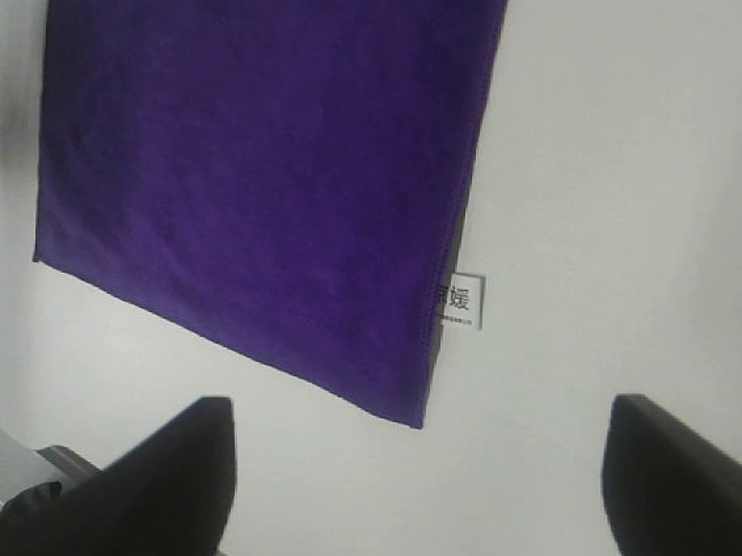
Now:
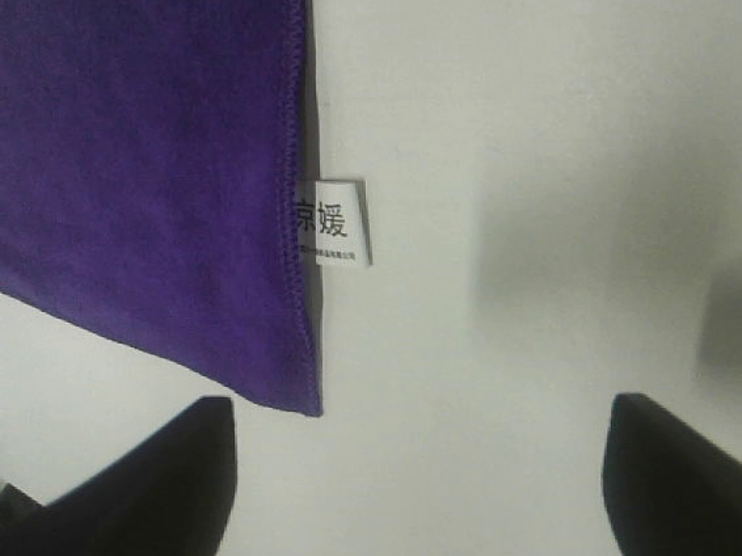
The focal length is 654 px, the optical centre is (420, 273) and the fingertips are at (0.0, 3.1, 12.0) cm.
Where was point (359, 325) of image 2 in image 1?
[464, 368]
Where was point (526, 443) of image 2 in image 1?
[565, 454]
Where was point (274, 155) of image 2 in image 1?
[431, 254]
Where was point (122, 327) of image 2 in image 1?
[272, 353]
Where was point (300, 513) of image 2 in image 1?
[387, 500]
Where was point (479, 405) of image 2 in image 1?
[537, 426]
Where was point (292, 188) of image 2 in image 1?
[440, 275]
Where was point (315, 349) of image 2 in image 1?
[428, 381]
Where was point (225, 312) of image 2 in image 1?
[364, 350]
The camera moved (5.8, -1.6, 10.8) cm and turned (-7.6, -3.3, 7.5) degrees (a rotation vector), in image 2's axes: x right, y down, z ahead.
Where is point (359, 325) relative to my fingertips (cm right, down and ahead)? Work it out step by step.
In image 1: (464, 368)
Lens distortion: small
With the camera's turn undone = (464, 368) rotated by (7.6, 3.3, -7.5) degrees = (508, 272)
Disparity in x = 508 − 359 = 149 px
Pixels from centre = 508 − 420 = 88 px
Depth = (focal length × move right − pixels from centre × move ahead) / disparity = (654 × 5.8 − 88 × 10.8) / 149 = (3793.2 − 950.4) / 149 = 2842.8 / 149 = 19.1 cm
Right of the camera = (x − centre x) × depth / focal length = (359 − 420) × 19.1 / 654 = -1.8 cm
Down from the camera = (y − centre y) × depth / focal length = (325 − 273) × 19.1 / 654 = 1.5 cm
Offset = (right, down, depth) − fingertips = (-1.8, 1.5, 19.1) − (0.0, 3.1, 12.0) = (-1.8, -1.6, 7.1) cm
Between the fingers? no
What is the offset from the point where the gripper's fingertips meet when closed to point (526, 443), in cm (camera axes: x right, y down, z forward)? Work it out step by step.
In image 1: (565, 454)
Lens distortion: small
With the camera's turn undone = (565, 454) rotated by (7.6, 3.3, -7.5) degrees = (617, 343)
Disparity in y = 343 − 443 = -100 px
Pixels from centre = 343 − 273 = 70 px
Depth = (focal length × move down − pixels from centre × move ahead) / disparity = (654 × (-1.6) − 70 × 10.8) / (-100) = (-1046.4 − 756) / (-100) = -1802.4 / (-100) = 18.0 cm
Right of the camera = (x − centre x) × depth / focal length = (526 − 420) × 18.0 / 654 = 2.9 cm
Down from the camera = (y − centre y) × depth / focal length = (443 − 273) × 18.0 / 654 = 4.7 cm
Offset = (right, down, depth) − fingertips = (2.9, 4.7, 18.0) − (0.0, 3.1, 12.0) = (2.9, 1.6, 6.0) cm
Between the fingers? no
